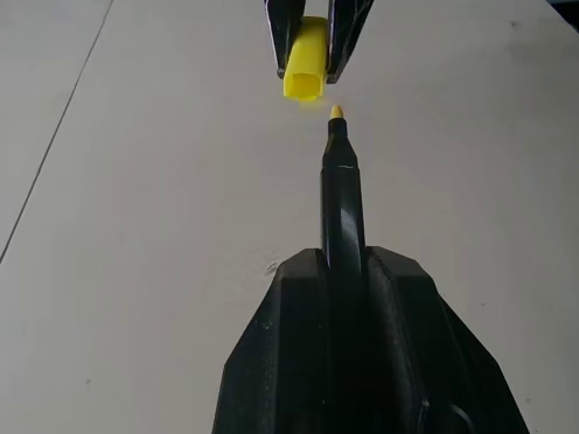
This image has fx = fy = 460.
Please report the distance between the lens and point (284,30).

4.9in.

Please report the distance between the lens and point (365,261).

3.5in.

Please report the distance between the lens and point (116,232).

10.0in.

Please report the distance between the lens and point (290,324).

2.6in.

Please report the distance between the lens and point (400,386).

2.5in.

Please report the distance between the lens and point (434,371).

2.4in.

